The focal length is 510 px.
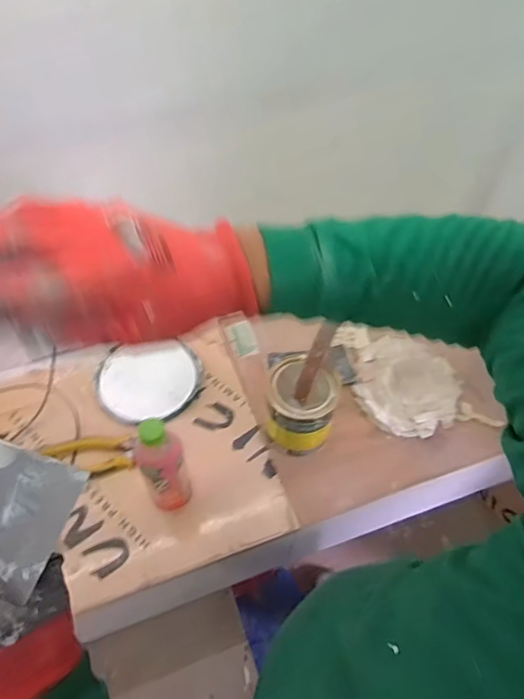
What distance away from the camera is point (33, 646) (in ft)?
1.135

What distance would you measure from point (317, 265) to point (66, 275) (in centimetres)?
15.7

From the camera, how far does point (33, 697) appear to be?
338 millimetres

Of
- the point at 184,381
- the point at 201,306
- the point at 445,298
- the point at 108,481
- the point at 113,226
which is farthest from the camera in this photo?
the point at 184,381

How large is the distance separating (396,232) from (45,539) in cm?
31.0

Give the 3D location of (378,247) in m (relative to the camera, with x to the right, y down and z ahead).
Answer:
(0.078, -0.069, 0.344)

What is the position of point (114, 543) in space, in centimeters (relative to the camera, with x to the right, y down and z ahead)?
(-21.2, 27.8, 73.2)

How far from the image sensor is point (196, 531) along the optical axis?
741 millimetres

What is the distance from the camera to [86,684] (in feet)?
1.211

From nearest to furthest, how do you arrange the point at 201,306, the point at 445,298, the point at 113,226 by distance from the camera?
1. the point at 113,226
2. the point at 201,306
3. the point at 445,298

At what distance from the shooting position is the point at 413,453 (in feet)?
2.735

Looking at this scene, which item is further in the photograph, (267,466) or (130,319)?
(267,466)

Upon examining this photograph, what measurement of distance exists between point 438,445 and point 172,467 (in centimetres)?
44.3

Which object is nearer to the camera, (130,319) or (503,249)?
(130,319)

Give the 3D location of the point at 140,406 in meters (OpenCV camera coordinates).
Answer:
(-0.203, 0.095, 0.849)

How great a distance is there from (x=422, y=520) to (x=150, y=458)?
1234 mm

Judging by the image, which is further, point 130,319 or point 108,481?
point 108,481

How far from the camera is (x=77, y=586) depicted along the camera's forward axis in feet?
2.267

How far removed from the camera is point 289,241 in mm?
337

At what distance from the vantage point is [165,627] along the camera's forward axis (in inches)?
33.98

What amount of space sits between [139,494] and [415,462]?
0.438 m

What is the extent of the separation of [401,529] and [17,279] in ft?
5.413

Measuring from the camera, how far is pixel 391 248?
0.346 m
